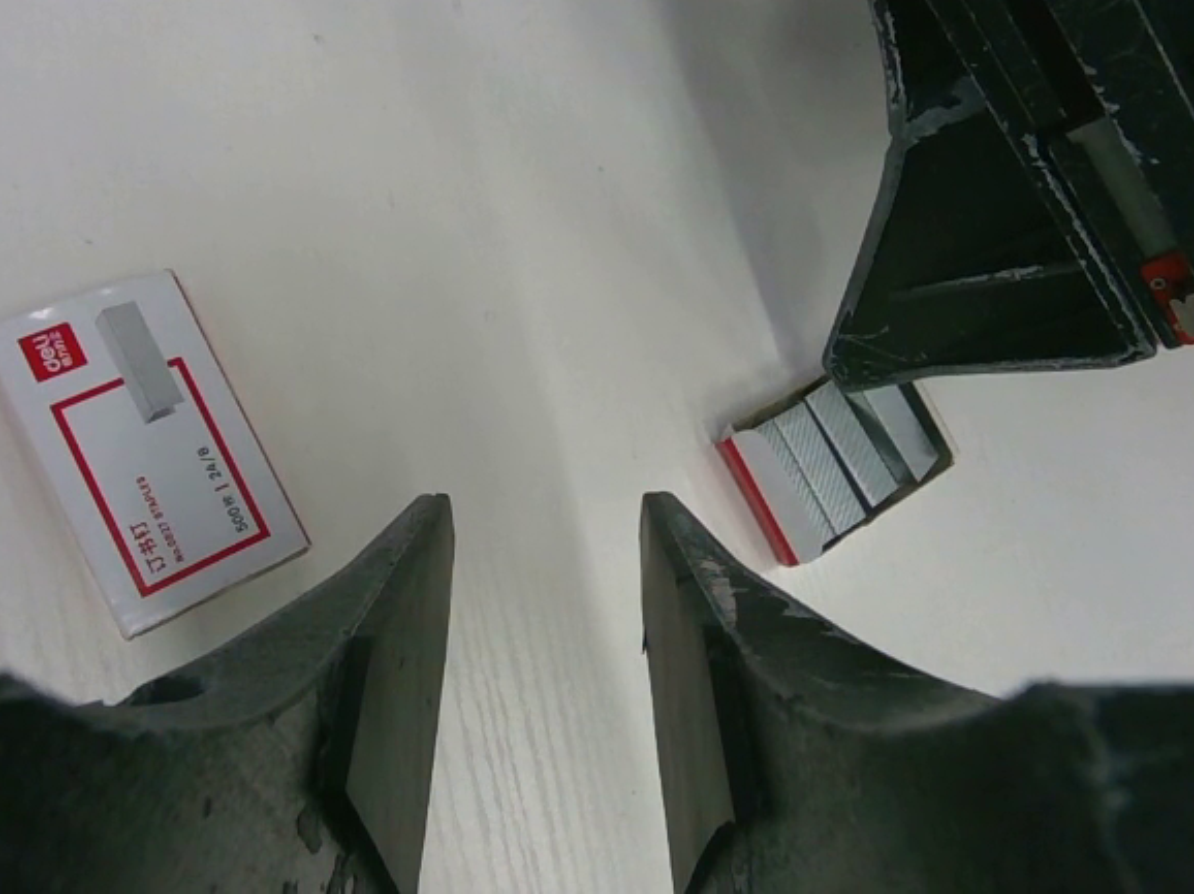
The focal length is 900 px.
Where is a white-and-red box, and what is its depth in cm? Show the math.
Location: (114, 382)
Endpoints: (71, 298), (218, 591)
Size in the image = sqrt((218 - 71)^2 + (591 - 298)^2) = 328 px
Actual size: about 6.8 cm
Depth = focal length * actual size / size in the image = 900 * 6.8 / 328 = 18.7 cm
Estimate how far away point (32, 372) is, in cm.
17.6
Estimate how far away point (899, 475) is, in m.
0.254
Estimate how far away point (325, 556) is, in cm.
19.7
